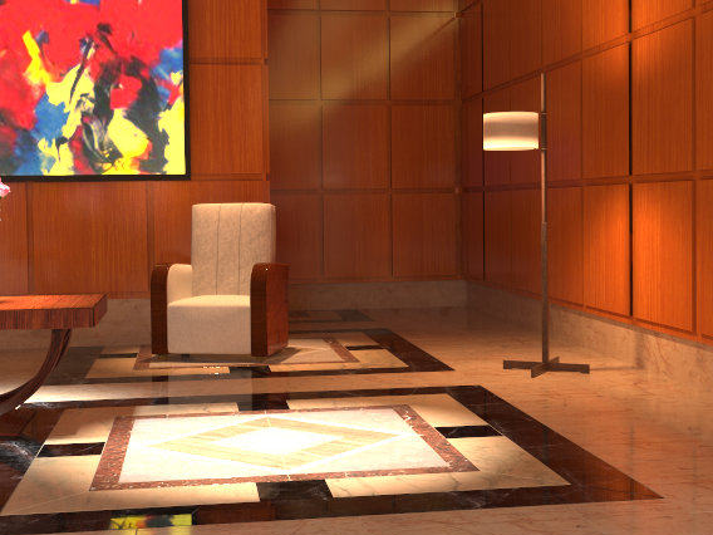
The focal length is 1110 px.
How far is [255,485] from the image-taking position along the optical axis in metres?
3.78

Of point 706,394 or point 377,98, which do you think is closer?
point 706,394

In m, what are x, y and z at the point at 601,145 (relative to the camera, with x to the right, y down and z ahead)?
(1.48, -0.74, 6.68)

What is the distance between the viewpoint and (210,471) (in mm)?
3983

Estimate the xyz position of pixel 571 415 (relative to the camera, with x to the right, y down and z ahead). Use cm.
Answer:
(96, 65, 494)

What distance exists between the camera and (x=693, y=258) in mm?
5508

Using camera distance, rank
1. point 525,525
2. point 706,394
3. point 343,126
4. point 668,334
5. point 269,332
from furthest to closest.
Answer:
point 343,126 → point 269,332 → point 668,334 → point 706,394 → point 525,525

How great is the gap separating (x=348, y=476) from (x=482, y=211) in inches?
229

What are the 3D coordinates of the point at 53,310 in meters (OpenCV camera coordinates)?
(-1.24, 0.18, 4.57)

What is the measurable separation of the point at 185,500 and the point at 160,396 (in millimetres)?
2041

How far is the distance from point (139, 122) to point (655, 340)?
12.1 feet

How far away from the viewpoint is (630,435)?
449cm

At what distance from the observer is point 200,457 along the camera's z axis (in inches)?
166

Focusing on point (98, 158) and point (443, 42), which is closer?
point (98, 158)

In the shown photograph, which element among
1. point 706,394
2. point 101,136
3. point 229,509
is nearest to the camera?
point 229,509

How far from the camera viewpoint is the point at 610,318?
21.9ft

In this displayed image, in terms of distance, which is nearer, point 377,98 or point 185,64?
point 185,64

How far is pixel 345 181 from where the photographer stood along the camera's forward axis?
10017 mm

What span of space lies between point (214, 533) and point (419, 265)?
7.04m

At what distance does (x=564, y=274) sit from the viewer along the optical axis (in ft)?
24.3

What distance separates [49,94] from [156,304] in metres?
1.72

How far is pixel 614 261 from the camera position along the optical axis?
21.4 ft

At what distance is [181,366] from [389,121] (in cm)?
415
